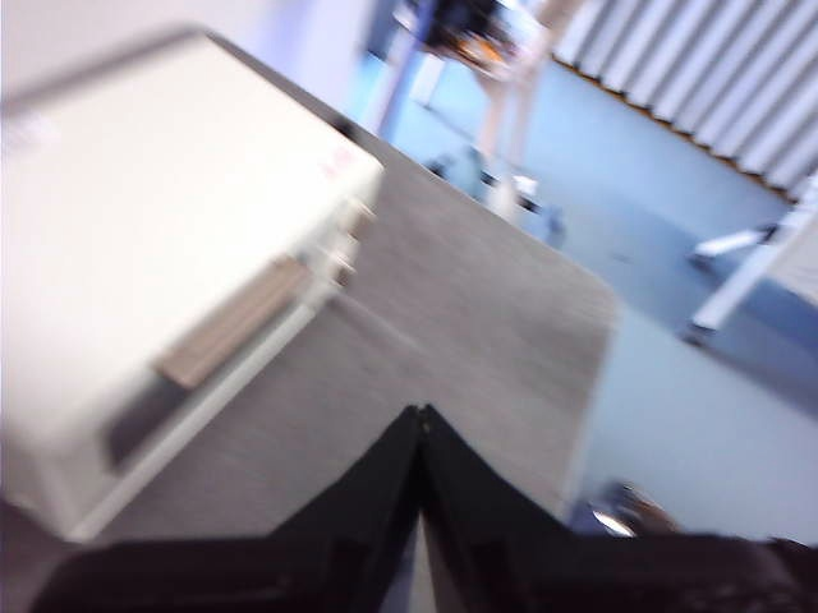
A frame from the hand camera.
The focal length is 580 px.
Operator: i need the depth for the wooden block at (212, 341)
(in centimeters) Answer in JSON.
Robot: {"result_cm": 39.1}
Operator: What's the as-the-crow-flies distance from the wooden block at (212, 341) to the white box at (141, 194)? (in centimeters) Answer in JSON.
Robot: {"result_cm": 12.7}
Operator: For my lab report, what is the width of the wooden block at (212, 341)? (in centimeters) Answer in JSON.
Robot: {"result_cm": 2.8}
